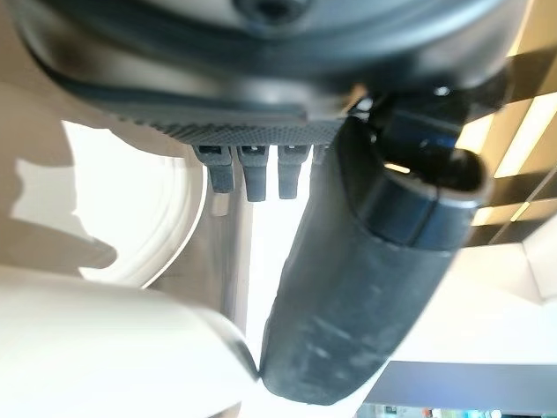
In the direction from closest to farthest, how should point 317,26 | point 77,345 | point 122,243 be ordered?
point 317,26 < point 77,345 < point 122,243

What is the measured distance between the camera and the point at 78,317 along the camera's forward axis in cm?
7.0

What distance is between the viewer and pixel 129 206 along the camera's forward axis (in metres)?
0.205

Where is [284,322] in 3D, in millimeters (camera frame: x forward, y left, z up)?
(75, -2, -32)

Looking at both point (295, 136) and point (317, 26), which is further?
point (295, 136)

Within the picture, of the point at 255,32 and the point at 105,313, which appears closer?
the point at 255,32

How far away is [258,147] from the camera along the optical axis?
5.19 inches

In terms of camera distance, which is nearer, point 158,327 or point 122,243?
point 158,327

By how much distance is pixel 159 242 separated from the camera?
223 millimetres

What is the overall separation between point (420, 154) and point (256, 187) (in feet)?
0.385

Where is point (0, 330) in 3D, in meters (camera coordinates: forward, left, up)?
(0.059, 0.061, -0.027)

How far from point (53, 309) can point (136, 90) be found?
0.057 m

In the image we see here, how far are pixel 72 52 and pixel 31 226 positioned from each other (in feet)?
0.565

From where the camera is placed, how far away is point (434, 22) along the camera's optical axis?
0.041 meters

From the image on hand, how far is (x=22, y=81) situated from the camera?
0.533ft

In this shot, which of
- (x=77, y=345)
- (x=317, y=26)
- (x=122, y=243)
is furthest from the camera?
(x=122, y=243)

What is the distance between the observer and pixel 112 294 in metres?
0.078

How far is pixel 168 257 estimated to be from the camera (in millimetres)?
231

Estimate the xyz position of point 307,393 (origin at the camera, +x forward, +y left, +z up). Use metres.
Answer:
(0.080, -0.009, -0.057)

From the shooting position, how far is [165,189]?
220mm

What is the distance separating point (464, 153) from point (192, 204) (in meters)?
0.214

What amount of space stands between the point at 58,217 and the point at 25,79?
0.272ft

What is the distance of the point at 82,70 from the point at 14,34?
0.559 ft
